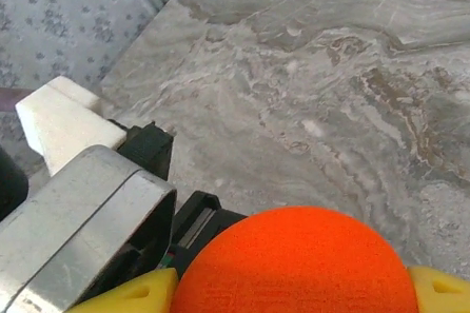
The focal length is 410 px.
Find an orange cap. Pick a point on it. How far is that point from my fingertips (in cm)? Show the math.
Where the fingertips would meet: pixel (290, 294), depth ≈ 9.3 cm
Orange cap: pixel (297, 300), depth ≈ 7.7 cm
Forward = object depth − fingertip depth = 7.7 − 9.3 = -1.6 cm
Right of the fingertips ≈ 0.1 cm
Down from the fingertips ≈ -0.5 cm
Straight-line distance = √(forward² + right² + down²) = √((-1.6)² + 0.1² + (-0.5)²) = 1.7 cm
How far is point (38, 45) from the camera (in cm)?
66.7
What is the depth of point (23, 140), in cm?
66.7
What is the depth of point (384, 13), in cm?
50.1
